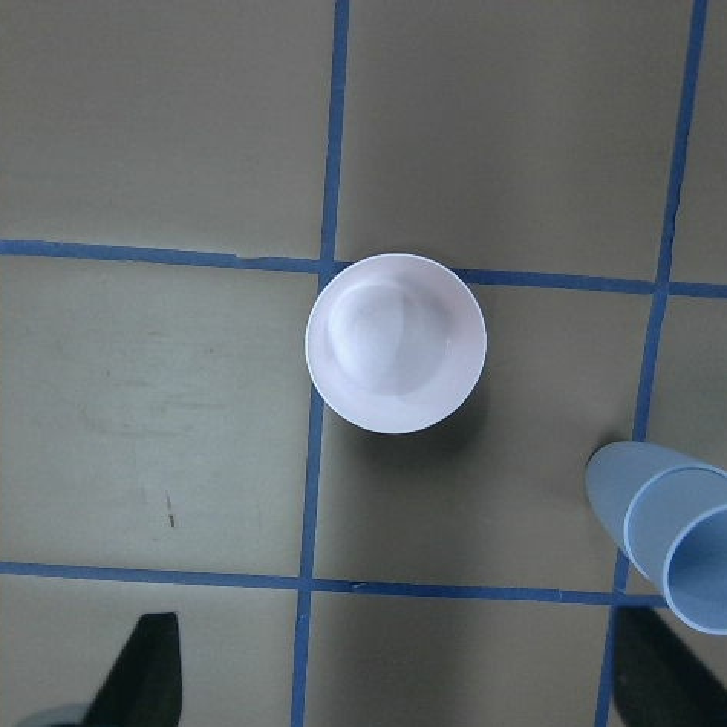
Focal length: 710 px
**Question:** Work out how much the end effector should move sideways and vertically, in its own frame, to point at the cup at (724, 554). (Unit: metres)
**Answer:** Right 0.22 meters, down 0.08 meters.

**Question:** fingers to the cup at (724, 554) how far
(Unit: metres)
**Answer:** 0.35 meters.

